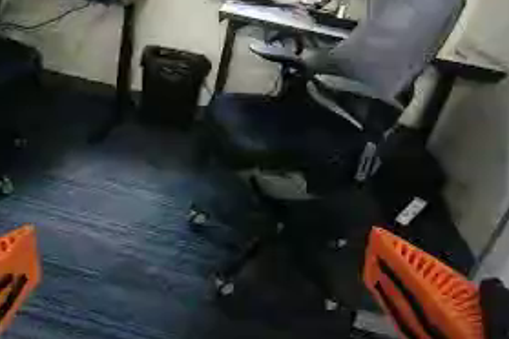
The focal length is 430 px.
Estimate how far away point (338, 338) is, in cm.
135.3
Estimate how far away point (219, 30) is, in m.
2.46
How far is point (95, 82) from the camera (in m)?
2.72
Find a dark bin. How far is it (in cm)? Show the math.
Pixel: (172, 73)
Edge pixels: (163, 125), (178, 52)
Size in the image = √((178 - 163)² + (125 - 52)²) = 75 px
Physical size ≈ 42.1 cm
Depth = focal length · physical size / size in the image = 430 · 42.1 / 75 = 241.4 cm
